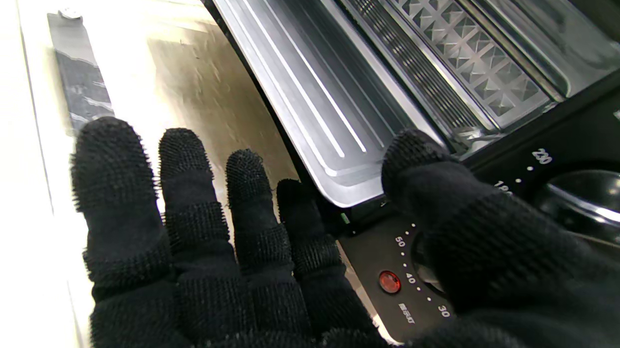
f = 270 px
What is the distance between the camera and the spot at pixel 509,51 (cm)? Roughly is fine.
It's 24 cm away.
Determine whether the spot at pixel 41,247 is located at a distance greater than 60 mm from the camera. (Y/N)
Y
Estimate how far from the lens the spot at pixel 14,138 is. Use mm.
The spot at pixel 14,138 sits about 123 mm away.
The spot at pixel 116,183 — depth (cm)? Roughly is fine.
It's 6 cm away.
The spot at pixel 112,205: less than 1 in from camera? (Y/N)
N
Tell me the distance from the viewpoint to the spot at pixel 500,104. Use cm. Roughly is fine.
Around 26 cm.
